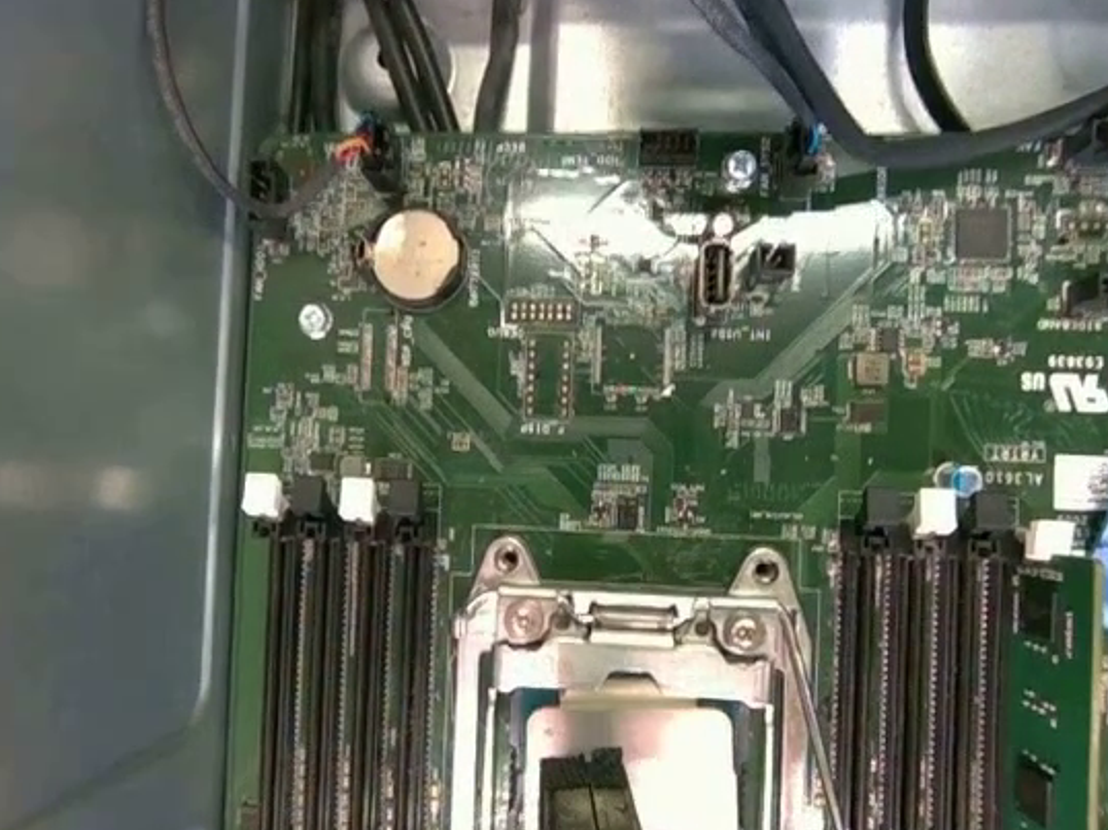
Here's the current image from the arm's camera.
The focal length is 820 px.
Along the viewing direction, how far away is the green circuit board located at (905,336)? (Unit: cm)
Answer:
About 17.5 cm.
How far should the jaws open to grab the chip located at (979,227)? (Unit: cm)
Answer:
Roughly 1.2 cm.
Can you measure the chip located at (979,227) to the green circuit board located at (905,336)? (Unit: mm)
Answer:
Straight line: 28 mm.
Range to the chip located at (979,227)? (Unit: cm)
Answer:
About 17.4 cm from the camera.
